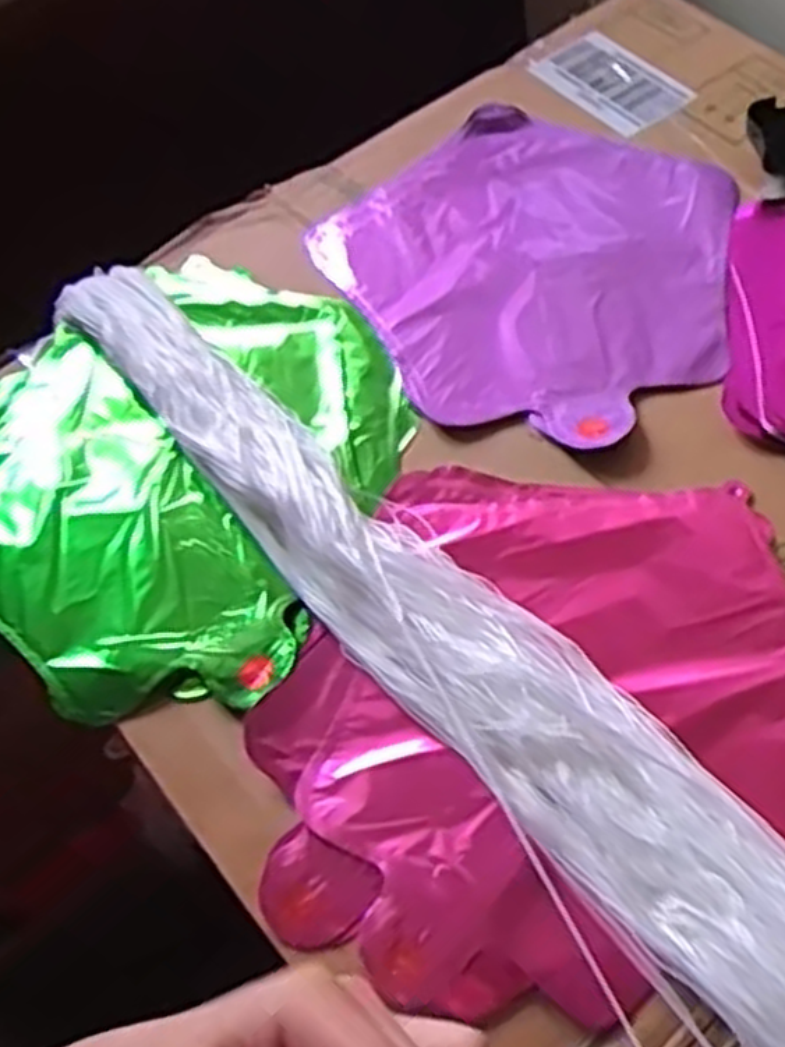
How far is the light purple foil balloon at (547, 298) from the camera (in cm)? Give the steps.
Endpoints: (305, 244), (727, 244)
True size ≈ 24.0 cm
Apparent size = 727 - 305 = 422 px
Focal length ≈ 1070 px
Depth = focal length × true size / apparent size = 1070 × 24.0 / 422 = 60.9 cm
